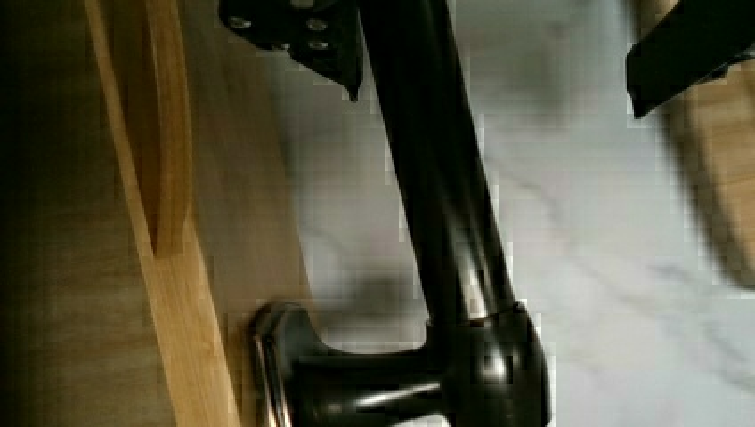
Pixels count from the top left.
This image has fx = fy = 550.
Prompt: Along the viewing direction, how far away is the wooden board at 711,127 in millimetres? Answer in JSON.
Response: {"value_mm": 200}

